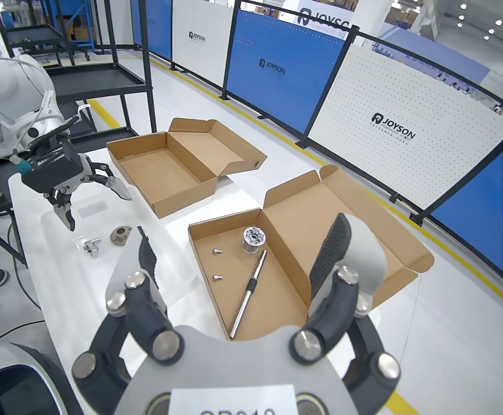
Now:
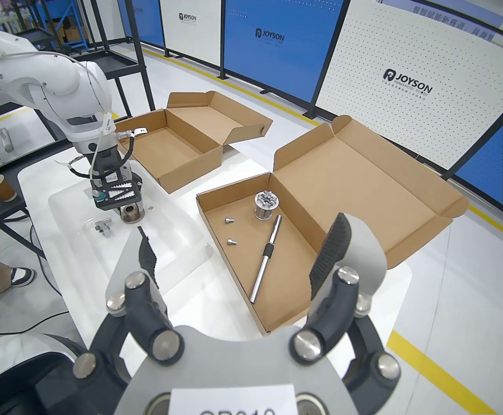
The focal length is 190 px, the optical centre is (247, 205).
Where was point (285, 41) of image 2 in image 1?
[286, 74]
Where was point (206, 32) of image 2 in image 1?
[214, 54]
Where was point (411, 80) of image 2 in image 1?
[396, 125]
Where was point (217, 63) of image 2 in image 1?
[220, 84]
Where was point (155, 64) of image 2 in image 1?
[160, 76]
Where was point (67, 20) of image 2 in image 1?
[78, 18]
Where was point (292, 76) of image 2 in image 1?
[289, 106]
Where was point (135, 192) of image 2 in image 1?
moved
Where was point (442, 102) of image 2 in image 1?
[423, 148]
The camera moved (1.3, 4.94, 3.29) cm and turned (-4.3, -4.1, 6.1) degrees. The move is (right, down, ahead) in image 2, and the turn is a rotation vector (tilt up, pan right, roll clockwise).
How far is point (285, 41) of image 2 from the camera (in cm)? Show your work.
In image 1: (286, 74)
Lens distortion: too large to triangulate
Estimated depth ≈ 175.3 cm
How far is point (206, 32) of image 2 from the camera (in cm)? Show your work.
In image 1: (214, 54)
Lens distortion: too large to triangulate
Estimated depth ≈ 220.1 cm
